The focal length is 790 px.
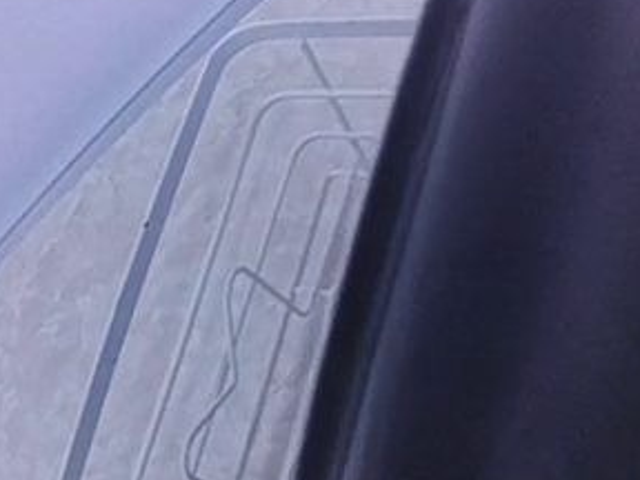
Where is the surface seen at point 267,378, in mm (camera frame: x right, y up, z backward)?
(-25, -66, -369)

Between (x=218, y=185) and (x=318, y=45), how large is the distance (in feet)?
0.333

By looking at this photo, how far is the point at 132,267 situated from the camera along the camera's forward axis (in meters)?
0.432

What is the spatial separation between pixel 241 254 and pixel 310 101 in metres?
0.096

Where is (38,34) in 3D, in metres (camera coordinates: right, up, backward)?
(-0.170, 0.127, -0.447)

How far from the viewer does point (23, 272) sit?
467mm

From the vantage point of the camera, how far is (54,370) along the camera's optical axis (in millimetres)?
423

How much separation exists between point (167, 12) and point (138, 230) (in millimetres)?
156

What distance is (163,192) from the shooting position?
1.472 feet

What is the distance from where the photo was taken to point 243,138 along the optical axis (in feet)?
1.449

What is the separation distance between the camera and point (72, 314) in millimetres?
434

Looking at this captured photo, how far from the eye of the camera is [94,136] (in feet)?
1.662

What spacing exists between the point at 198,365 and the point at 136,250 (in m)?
0.087

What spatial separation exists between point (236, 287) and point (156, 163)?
0.355 feet

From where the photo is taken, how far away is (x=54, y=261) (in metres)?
0.459

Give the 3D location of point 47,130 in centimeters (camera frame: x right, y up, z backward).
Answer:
(-17.8, 7.4, -49.2)

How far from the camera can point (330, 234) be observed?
1.284ft

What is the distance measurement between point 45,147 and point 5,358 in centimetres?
14.4
